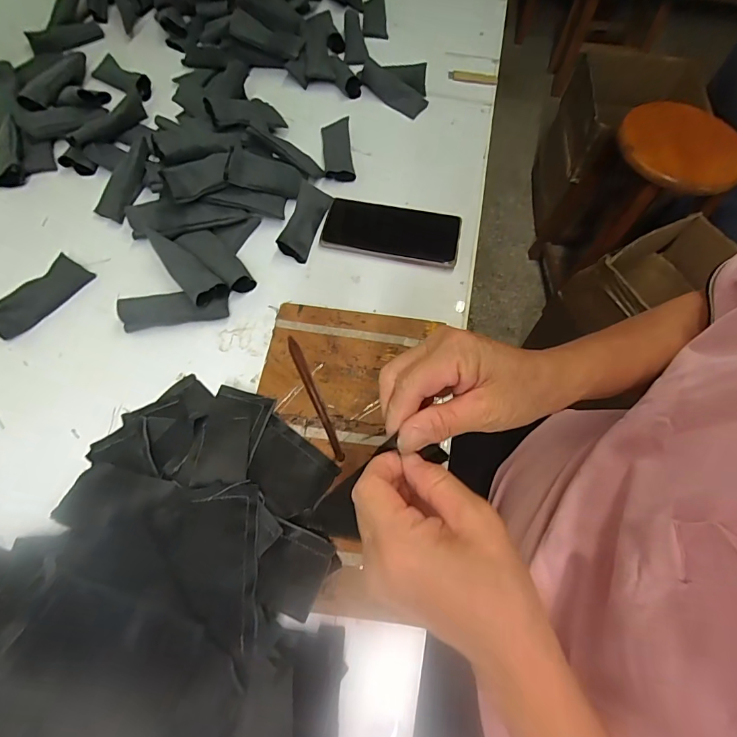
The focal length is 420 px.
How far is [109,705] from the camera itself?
0.942 ft

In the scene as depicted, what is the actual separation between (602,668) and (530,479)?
0.556ft

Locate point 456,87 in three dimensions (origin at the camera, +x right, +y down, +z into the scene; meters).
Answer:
(0.137, -0.433, 0.616)

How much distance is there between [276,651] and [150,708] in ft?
0.268

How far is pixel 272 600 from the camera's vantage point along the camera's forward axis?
0.321 m

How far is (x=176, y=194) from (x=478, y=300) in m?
1.073

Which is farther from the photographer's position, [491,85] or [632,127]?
[632,127]

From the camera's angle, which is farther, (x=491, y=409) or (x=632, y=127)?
(x=632, y=127)

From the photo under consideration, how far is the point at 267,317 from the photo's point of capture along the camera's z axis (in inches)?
17.85

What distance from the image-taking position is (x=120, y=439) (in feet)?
1.281

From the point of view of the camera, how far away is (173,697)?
29.1 cm

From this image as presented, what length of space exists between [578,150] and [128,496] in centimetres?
133.2

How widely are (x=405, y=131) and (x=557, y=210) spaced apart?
915mm

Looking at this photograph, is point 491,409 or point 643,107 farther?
point 643,107

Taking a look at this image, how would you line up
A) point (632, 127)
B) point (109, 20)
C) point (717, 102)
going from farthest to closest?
point (717, 102), point (632, 127), point (109, 20)

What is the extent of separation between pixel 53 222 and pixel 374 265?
0.392 m

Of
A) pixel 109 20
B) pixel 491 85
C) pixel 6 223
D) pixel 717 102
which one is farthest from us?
pixel 717 102

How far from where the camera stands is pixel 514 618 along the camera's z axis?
7.45 inches

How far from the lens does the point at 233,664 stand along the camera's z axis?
295 millimetres

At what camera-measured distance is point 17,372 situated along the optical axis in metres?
0.428

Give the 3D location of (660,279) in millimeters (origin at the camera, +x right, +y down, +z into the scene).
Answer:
(728, -223, 1009)

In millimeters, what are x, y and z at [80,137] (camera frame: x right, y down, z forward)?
(-351, -284, 507)

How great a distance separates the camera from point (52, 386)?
0.423m
